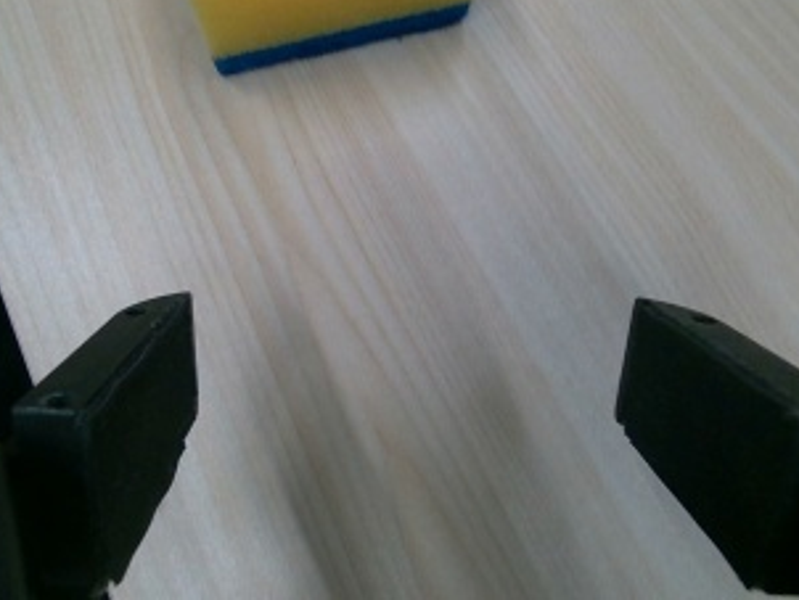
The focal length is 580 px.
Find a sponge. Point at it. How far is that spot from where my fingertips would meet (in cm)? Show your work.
Where the fingertips would meet: at (396, 315), depth: about 11.2 cm
Sponge: at (329, 9), depth: about 13.7 cm
Forward = object depth - fingertip depth = 13.7 - 11.2 = 2.5 cm
Right of the fingertips: about -1.4 cm
Down from the fingertips: about -7.2 cm
Distance = sqrt(forward^2 + right^2 + down^2) = sqrt(2.5^2 + (-1.4)^2 + (-7.2)^2) = 7.7 cm
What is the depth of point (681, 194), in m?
0.14
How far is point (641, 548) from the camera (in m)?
0.12
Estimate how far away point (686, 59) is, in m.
0.15
